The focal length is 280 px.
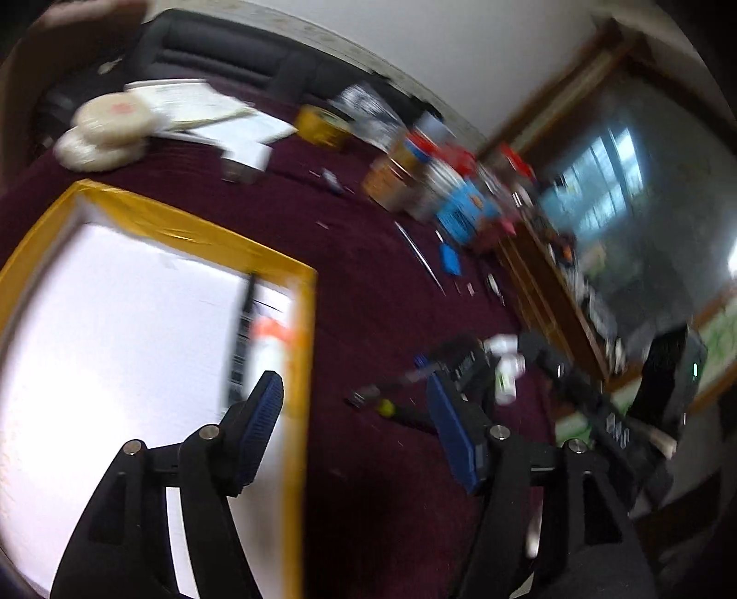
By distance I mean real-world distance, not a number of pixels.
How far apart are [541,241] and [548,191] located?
1.119 feet

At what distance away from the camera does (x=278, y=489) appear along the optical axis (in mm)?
149

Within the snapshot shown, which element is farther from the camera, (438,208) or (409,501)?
(438,208)

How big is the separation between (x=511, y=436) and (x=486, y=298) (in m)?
0.485

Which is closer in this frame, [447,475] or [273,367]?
[273,367]

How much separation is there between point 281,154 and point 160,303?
0.306 meters

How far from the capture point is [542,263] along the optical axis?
97.2 cm

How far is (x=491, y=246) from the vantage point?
566 mm

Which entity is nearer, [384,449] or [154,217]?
[154,217]

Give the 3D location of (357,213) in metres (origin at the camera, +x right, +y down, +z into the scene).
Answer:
(0.004, -0.130, 0.397)

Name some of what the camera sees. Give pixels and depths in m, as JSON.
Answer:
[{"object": "black marker", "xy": [242, 331], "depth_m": 0.187}, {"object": "yellow-taped white box", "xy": [301, 331], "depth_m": 0.190}, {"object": "orange cap", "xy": [270, 329], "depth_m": 0.200}]

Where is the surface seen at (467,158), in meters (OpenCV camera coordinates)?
(0.526, -0.670, 1.124)

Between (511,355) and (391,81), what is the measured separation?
1547 millimetres

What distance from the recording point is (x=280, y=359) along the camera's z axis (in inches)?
7.18

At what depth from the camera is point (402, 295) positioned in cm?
35.0

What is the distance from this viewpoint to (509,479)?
5.2 cm

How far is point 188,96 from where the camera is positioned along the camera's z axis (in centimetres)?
31.5

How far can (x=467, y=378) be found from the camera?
308 millimetres
